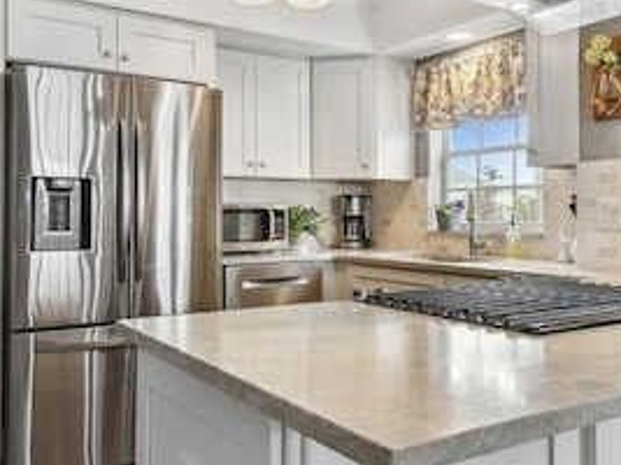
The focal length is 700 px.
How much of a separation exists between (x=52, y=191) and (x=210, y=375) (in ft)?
7.43

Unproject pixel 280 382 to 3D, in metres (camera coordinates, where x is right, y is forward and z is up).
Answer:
(-0.04, 1.06, -0.22)

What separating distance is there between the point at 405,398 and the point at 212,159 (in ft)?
9.10

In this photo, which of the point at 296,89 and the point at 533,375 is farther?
the point at 296,89

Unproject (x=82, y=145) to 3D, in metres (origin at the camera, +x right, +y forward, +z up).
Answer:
(-1.01, 3.22, 0.40)

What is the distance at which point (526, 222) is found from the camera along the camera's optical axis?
3.98m

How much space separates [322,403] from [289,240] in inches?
154

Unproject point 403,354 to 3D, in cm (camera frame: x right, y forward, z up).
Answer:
(17, 127, -22)

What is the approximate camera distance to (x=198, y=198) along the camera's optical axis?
11.7ft

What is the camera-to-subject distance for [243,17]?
12.7 feet

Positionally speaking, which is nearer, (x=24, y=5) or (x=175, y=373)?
(x=175, y=373)

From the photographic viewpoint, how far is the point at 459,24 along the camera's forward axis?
12.5 feet

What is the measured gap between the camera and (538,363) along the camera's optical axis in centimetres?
117

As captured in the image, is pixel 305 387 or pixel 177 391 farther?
pixel 177 391

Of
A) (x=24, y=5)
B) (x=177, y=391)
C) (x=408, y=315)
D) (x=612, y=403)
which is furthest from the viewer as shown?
(x=24, y=5)

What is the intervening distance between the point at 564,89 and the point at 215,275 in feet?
6.37

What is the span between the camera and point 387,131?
4.53m

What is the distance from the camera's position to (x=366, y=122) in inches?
179

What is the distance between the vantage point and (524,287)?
7.09 ft

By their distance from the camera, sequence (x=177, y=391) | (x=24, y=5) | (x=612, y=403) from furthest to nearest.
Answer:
(x=24, y=5) → (x=177, y=391) → (x=612, y=403)

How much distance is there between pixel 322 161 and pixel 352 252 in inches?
25.1

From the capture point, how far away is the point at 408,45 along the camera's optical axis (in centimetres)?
423

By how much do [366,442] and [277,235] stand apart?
3.82 meters
